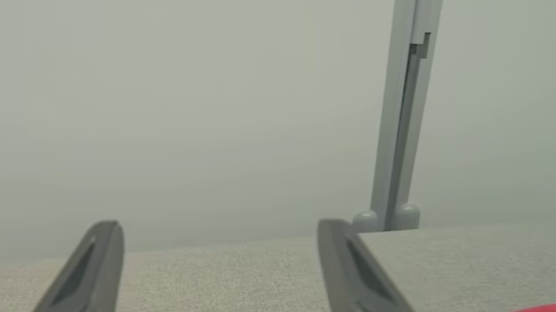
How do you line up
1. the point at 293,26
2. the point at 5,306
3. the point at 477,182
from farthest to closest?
the point at 477,182, the point at 293,26, the point at 5,306

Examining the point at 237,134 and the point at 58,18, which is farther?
the point at 237,134

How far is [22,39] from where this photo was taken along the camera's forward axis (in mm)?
588

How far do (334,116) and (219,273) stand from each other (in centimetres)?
37.7

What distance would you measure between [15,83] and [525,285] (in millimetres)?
592

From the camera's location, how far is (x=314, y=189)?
2.448ft

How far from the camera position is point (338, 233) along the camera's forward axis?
0.099m

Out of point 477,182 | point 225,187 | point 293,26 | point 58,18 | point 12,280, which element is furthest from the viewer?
point 477,182

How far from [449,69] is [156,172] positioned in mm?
437

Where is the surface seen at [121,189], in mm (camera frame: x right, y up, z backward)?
(-220, -47, -681)

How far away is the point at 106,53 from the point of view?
0.616 meters

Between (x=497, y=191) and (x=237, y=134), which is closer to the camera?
(x=237, y=134)

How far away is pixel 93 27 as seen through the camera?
1.975ft

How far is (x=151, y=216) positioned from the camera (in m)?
0.705

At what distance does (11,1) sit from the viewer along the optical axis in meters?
0.571

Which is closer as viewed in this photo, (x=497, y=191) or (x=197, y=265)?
(x=197, y=265)

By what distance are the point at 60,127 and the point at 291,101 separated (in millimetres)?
311

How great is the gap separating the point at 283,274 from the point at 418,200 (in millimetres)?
470

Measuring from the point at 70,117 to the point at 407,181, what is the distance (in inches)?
19.80

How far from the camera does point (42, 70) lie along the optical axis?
23.83 inches

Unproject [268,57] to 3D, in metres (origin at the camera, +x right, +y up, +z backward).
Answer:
(-0.013, 0.127, -0.662)

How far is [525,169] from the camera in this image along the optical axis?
0.815 meters

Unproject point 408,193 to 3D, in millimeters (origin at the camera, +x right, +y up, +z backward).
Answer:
(204, -60, -792)
